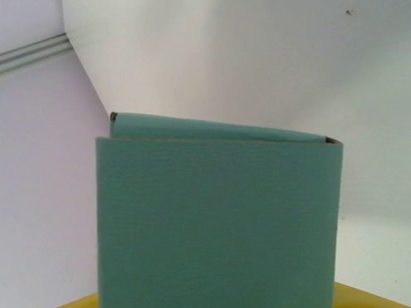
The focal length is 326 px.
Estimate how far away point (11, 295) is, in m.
0.674
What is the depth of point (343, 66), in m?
0.164
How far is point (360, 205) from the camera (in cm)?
20.0
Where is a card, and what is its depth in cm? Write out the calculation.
Pixel: (216, 251)
Edges: (98, 239), (335, 239)
Span in the image = 335 - 98 = 237 px
Physical span: about 4.3 cm
Depth = focal length * physical span / span in the image = 326 * 4.3 / 237 = 5.9 cm
